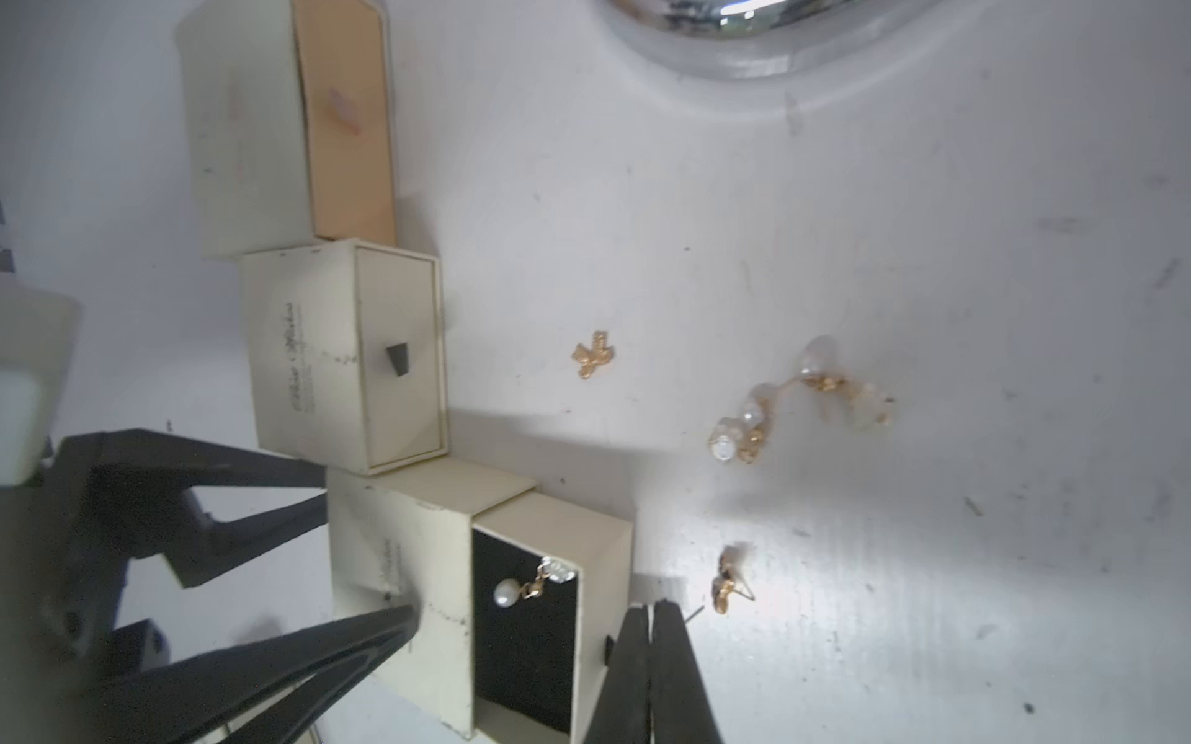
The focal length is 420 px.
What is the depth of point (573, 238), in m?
0.143
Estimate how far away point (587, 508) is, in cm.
15.0
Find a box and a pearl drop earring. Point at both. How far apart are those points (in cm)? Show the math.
Box: pixel (345, 301), depth ≈ 14.7 cm
Pearl drop earring: pixel (510, 590), depth ≈ 15.1 cm
Difference across the image ≈ 11.3 cm
Depth difference = 15.1 - 14.7 = 0.4 cm
Distance = √(difference across the image² + depth difference²) = √(11.3² + 0.4²) = 11.3 cm
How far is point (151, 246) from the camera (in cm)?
28.8
